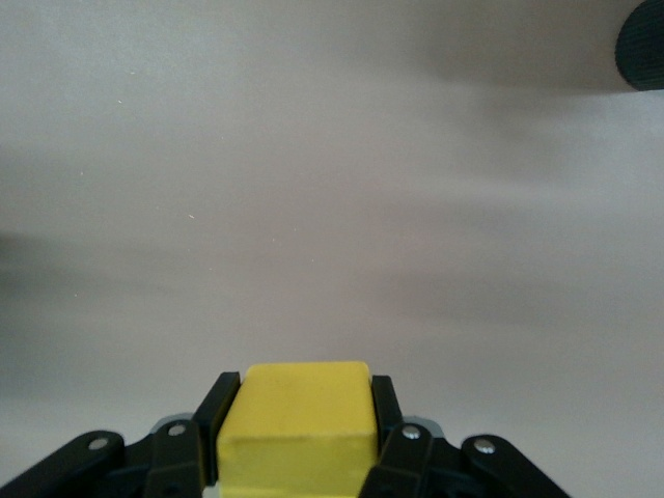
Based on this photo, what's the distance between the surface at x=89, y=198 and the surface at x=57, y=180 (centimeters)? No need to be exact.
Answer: 4
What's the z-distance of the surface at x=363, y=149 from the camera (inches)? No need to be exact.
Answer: 18
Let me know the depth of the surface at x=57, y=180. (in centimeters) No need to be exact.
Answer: 46
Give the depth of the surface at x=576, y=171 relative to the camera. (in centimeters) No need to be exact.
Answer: 47
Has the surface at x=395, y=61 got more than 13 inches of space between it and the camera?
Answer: yes
